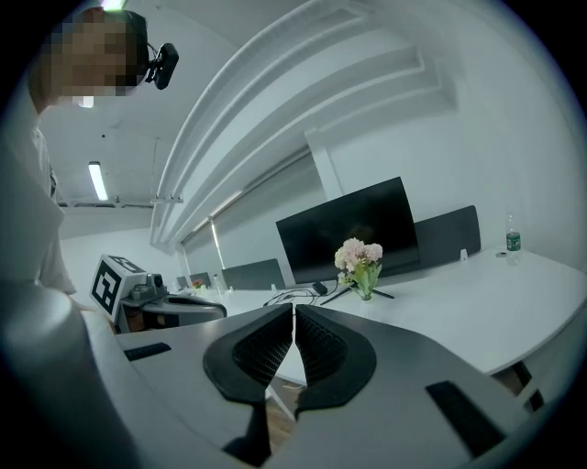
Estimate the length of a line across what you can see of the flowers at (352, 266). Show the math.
True size ≈ 13.2 cm
Endpoints: (335, 262), (379, 274)
Apparent size = √((379 − 335)² + (274 − 262)²) = 46 px
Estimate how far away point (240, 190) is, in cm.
140.9
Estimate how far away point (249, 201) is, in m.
1.385
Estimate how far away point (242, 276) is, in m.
1.149
